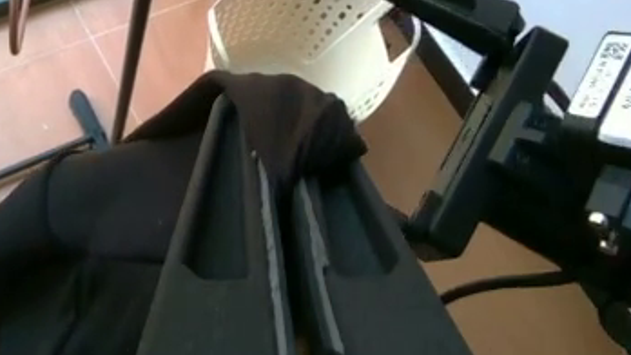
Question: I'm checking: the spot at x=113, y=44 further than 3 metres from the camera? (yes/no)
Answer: No

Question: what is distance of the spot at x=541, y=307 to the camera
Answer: Its depth is about 1.63 metres.

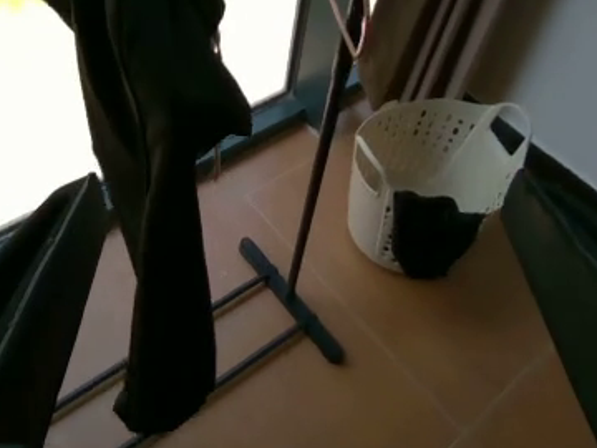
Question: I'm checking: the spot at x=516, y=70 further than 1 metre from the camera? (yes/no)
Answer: Yes

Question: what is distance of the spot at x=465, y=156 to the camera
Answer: Its depth is about 1.54 metres.

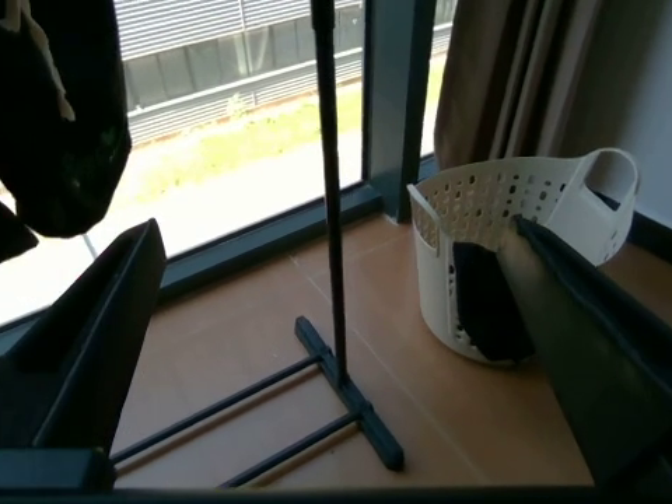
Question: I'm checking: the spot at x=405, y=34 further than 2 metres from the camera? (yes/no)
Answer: No

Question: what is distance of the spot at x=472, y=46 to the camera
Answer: Its depth is about 1.15 metres.

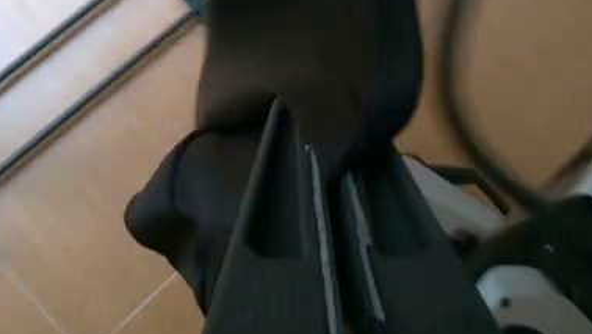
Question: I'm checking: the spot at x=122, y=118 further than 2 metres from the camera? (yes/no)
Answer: No

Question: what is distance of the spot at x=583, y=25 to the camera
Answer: Its depth is about 1.35 metres.

